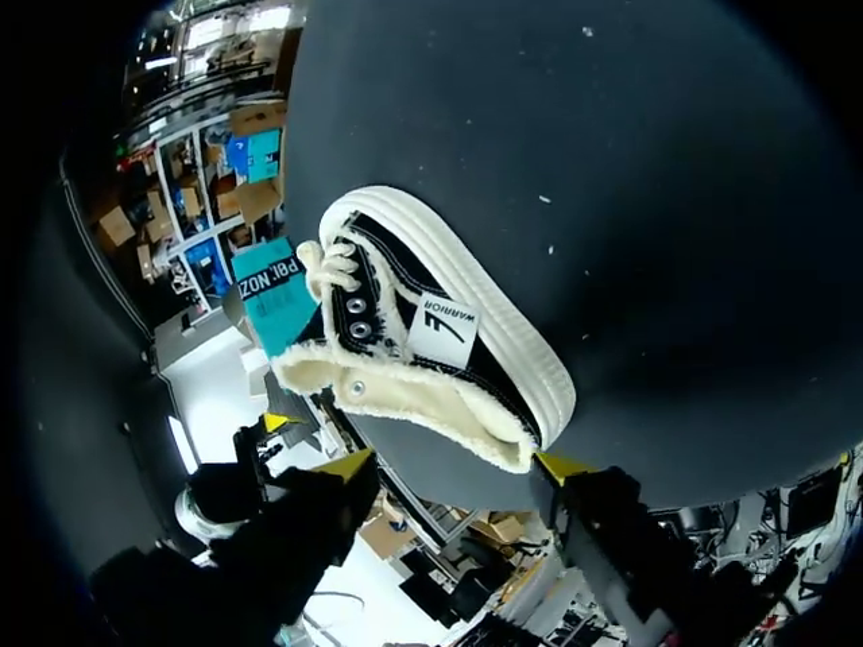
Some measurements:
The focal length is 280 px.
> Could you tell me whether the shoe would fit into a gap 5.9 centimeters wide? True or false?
false
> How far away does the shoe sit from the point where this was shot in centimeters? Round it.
Maybe 15 centimeters.
